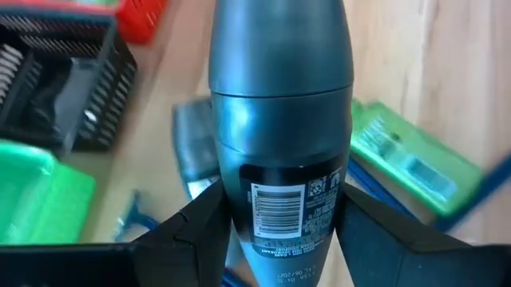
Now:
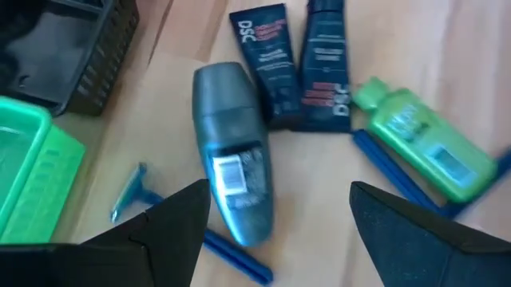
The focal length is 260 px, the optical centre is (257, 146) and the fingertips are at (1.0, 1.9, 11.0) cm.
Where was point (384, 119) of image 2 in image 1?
[355, 135]
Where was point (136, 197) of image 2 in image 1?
[133, 221]
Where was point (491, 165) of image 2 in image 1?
[472, 172]
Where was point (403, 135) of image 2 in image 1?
[375, 150]
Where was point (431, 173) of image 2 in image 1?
[412, 187]
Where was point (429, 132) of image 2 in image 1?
[400, 145]
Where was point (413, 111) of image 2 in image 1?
[382, 124]
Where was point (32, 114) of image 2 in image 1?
[36, 156]
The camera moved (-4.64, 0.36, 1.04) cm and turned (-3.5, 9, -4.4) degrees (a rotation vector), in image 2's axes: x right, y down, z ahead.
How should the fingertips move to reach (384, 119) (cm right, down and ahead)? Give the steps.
Same point in image 1: (355, 135)
Lens distortion: small
With the camera's turn undone = (355, 135) rotated by (3.5, -9, 4.4) degrees = (312, 126)
Parallax in x = 312 - 384 = -72 px
Pixels from centre = 312 - 257 = 55 px
Depth = (focal length × move right - pixels from centre × move ahead) / parallax = (260 × (-4.64) - 55 × 1.04) / (-72) = (-1206.4 - 57.2) / (-72) = -1263.6 / (-72) = 17.5 cm
Right of the camera = (x - centre x) × depth / focal length = (384 - 257) × 17.5 / 260 = 8.5 cm
Down from the camera = (y - centre y) × depth / focal length = (119 - 146) × 17.5 / 260 = -1.8 cm
Offset = (right, down, depth) - fingertips = (8.5, -1.8, 17.5) - (1.0, 1.9, 11.0) = (7.5, -3.7, 6.5) cm
Would closing now pinch that exact spot? no
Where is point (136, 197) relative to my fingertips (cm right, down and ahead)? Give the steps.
Same point in image 1: (133, 221)
Lens distortion: small
With the camera's turn undone = (133, 221) rotated by (3.5, -9, 4.4) degrees = (75, 198)
Parallax in x = 75 - 136 = -61 px
Pixels from centre = 75 - 257 = -182 px
Depth = (focal length × move right - pixels from centre × move ahead) / parallax = (260 × (-4.64) - (-182) × 1.04) / (-61) = (-1206.4 - (-189.28)) / (-61) = -1017.12 / (-61) = 16.7 cm
Right of the camera = (x - centre x) × depth / focal length = (136 - 257) × 16.7 / 260 = -7.8 cm
Down from the camera = (y - centre y) × depth / focal length = (197 - 146) × 16.7 / 260 = 3.3 cm
Offset = (right, down, depth) - fingertips = (-7.8, 3.3, 16.7) - (1.0, 1.9, 11.0) = (-8.8, 1.4, 5.7) cm
Would closing now pinch that exact spot? no
